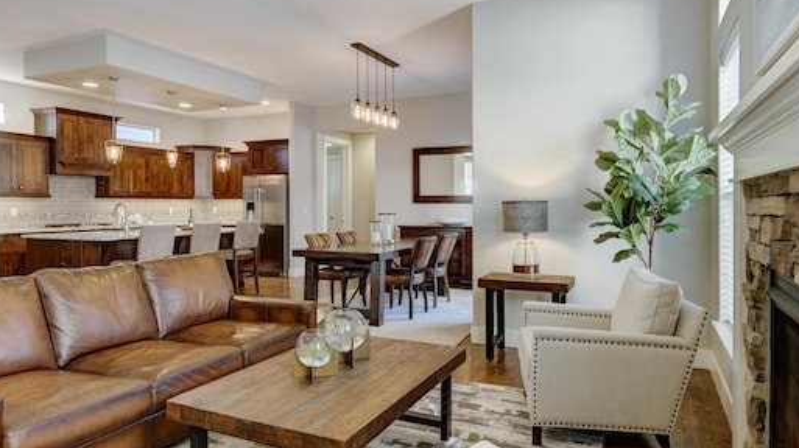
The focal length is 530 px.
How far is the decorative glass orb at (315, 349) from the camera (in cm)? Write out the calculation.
Opposite edges: (313, 329), (313, 369)
Physical size ≈ 16.9 cm
Size in pixels = 369 - 329 = 40 px
Distance from the camera = focal length × physical size / size in pixels = 530 × 16.9 / 40 = 223.9 cm
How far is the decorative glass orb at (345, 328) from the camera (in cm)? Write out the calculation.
Opposite edges: (322, 331), (368, 331)
Physical size ≈ 21.0 cm
Size in pixels = 368 - 322 = 46 px
Distance from the camera = focal length × physical size / size in pixels = 530 × 21.0 / 46 = 242.0 cm
